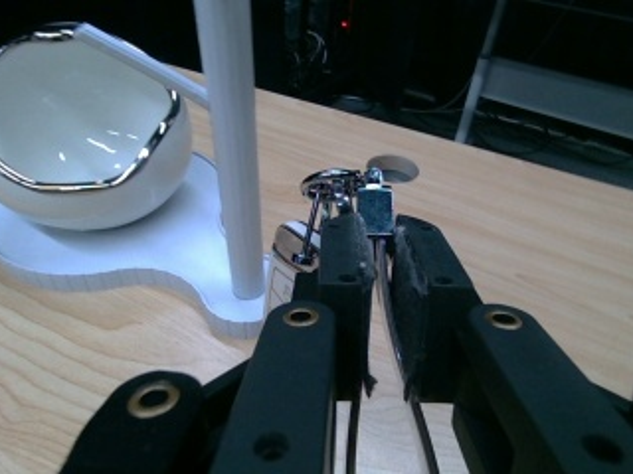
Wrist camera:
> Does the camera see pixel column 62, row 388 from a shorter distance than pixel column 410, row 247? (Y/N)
N
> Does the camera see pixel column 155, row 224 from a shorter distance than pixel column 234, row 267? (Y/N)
N
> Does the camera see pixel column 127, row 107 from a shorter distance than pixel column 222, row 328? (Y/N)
N
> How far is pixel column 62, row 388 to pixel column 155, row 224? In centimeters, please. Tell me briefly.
Going straight from pixel column 62, row 388 to pixel column 155, row 224 covers 12.1 cm.
